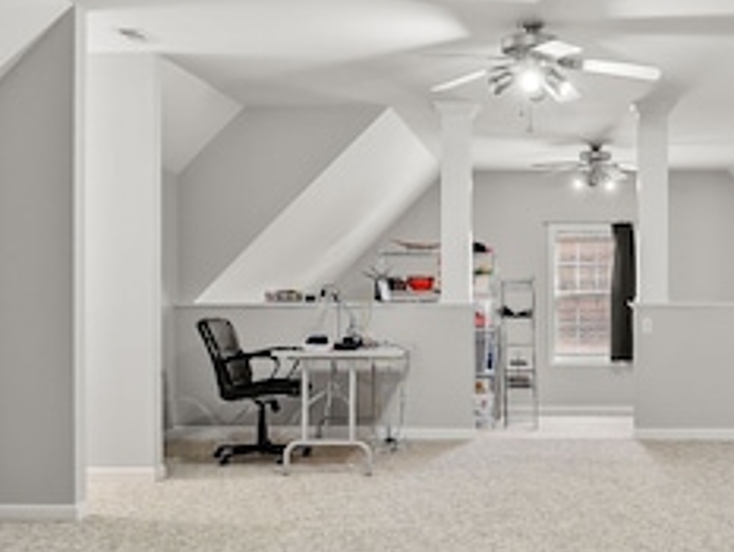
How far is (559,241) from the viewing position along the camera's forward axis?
12614 millimetres

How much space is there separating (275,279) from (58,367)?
15.4ft

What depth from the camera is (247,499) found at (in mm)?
6259

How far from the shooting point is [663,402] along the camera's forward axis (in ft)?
27.4

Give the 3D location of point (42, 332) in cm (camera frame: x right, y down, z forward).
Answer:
(-153, 28, 576)

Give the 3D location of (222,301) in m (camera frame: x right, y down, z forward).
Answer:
(-1.13, 0.21, 9.48)

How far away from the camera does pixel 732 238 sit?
1252cm

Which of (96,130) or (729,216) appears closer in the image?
(96,130)

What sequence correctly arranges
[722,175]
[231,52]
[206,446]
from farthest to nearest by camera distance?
1. [722,175]
2. [206,446]
3. [231,52]

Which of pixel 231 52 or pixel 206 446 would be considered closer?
pixel 231 52

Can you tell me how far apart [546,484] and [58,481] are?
2607mm

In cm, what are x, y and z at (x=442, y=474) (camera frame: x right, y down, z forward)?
(47, 120, 691)

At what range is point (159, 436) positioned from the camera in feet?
23.3

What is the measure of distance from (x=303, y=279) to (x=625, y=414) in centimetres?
373

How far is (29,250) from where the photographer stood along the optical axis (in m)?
5.78

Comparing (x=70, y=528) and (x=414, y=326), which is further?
(x=414, y=326)

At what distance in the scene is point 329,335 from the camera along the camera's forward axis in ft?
27.9

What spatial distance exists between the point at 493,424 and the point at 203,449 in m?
2.91

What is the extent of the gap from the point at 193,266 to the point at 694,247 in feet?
19.8

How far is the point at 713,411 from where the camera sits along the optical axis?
27.2 feet

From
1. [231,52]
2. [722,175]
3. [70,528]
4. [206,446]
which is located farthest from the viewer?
[722,175]

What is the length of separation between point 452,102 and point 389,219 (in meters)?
3.51

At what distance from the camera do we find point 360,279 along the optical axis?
40.1 feet
